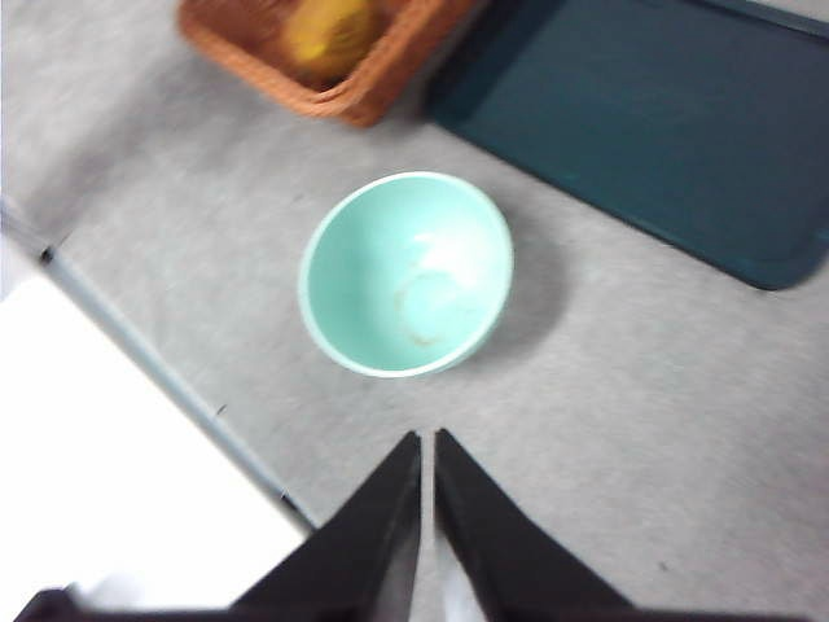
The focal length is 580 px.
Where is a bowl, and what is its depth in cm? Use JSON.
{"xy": [407, 268], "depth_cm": 37.0}
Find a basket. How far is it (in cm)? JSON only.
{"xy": [226, 29], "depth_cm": 45.5}
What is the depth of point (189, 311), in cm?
41.8
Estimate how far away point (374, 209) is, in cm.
34.7
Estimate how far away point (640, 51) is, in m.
0.378
